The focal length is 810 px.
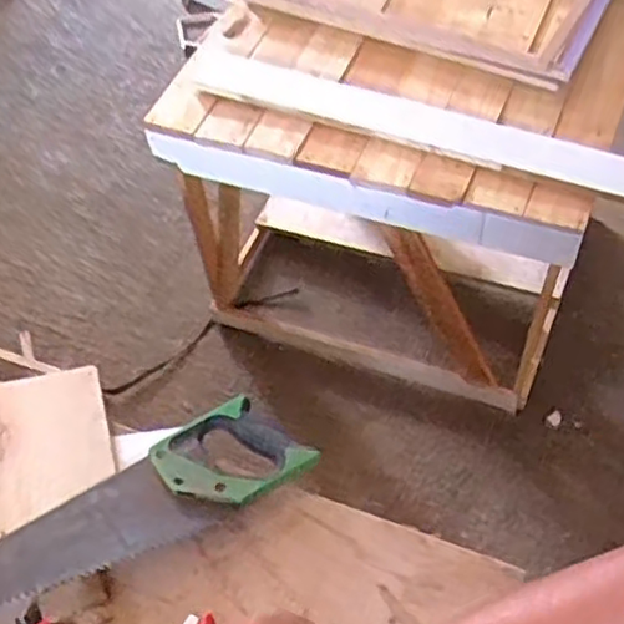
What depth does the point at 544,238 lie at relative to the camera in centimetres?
126.6

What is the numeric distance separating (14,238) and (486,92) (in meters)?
1.319

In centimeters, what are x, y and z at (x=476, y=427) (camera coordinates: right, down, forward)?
(35.8, 25.2, 173.2)

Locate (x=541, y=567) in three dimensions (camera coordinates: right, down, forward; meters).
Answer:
(0.467, 0.519, 1.590)

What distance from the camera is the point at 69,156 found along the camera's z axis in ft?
7.632

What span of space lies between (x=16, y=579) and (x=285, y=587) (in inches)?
10.07

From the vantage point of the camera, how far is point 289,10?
158.2 cm

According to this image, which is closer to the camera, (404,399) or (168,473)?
(168,473)

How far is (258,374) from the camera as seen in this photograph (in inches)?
73.72

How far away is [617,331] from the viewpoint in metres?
1.702

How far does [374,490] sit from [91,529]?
980mm

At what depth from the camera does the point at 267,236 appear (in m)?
2.016

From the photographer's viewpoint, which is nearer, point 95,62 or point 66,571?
point 66,571

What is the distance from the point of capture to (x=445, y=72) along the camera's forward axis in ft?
4.778

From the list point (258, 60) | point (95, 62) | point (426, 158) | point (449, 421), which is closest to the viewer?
point (426, 158)

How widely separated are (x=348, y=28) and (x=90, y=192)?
0.982 m

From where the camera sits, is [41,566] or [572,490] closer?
[41,566]

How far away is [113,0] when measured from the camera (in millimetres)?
2668

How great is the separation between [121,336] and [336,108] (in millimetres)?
844

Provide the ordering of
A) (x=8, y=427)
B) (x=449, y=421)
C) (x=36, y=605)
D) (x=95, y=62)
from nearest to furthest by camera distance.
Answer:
(x=36, y=605) < (x=8, y=427) < (x=449, y=421) < (x=95, y=62)

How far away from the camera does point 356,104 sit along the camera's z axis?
140.6cm

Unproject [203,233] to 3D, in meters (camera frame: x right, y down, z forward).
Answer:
(-0.230, -0.165, 1.802)

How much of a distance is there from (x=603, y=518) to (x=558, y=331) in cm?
40.3
